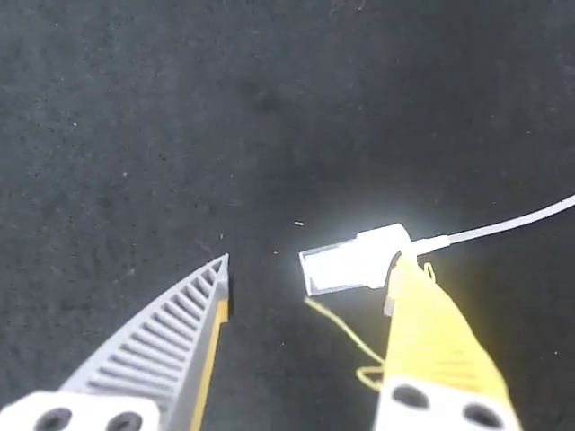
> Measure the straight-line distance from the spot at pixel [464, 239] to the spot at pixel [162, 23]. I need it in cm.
13.9 cm.
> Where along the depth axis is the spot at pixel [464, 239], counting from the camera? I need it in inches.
6.2 in.
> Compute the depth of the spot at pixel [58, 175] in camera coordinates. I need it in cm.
15.0 cm.
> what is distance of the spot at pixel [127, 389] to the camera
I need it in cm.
7.9 cm.
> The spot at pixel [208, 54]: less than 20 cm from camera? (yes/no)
Yes.
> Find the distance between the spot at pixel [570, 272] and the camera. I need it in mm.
162 mm.
